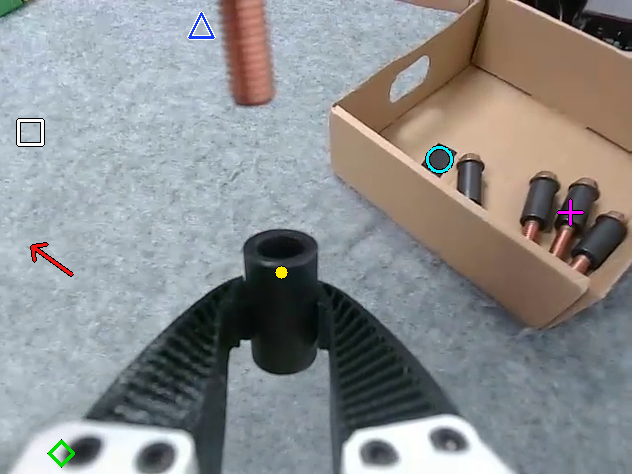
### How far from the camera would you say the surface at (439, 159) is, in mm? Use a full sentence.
Measured from the camera, the surface at (439, 159) is 339 millimeters away.

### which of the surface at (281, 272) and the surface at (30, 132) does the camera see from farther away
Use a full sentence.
As for the surface at (281, 272) and the surface at (30, 132), the farther away is the surface at (30, 132).

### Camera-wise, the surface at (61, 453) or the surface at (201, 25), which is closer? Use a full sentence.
Of the surface at (61, 453) and the surface at (201, 25), the shallower in depth is the surface at (61, 453).

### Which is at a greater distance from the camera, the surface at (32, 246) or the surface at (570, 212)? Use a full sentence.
For the surface at (32, 246) versus the surface at (570, 212), the deeper object is the surface at (32, 246).

